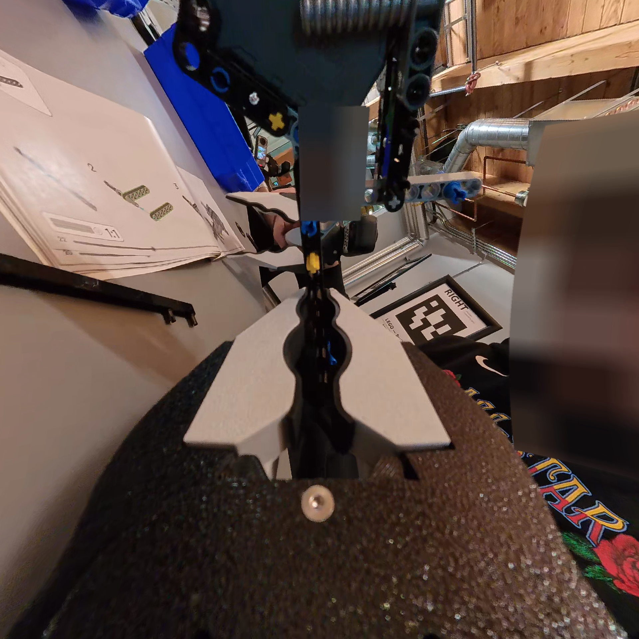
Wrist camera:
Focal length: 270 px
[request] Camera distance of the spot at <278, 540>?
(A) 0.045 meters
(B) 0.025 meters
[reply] (A)
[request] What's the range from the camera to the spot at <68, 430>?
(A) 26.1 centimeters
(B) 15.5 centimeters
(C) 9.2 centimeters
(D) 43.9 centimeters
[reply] (C)
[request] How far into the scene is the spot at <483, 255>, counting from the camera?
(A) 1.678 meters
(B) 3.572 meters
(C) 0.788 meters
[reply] (B)
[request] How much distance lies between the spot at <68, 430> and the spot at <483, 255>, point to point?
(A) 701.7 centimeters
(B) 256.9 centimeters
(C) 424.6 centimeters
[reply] (C)
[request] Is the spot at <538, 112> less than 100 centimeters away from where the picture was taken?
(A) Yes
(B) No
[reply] (B)
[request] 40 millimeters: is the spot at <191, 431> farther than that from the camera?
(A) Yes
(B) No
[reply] (A)
